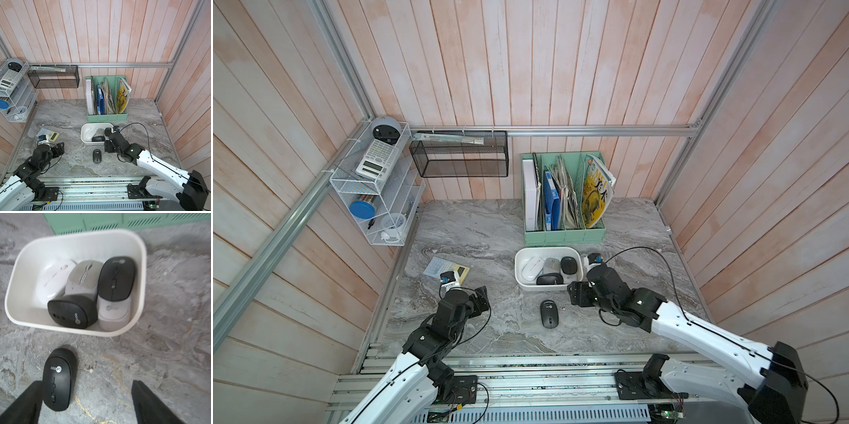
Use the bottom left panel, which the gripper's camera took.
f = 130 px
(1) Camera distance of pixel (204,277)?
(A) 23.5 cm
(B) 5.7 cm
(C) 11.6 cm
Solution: A
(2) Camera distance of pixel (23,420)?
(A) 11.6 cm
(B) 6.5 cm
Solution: B
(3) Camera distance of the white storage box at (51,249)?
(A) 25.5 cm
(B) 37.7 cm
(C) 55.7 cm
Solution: A
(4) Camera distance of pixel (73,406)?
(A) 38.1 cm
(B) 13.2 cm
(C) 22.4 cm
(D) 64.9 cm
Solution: C
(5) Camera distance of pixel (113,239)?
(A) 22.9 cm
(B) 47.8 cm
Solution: A
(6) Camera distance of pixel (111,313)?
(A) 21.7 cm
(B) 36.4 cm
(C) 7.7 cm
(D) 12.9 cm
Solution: A
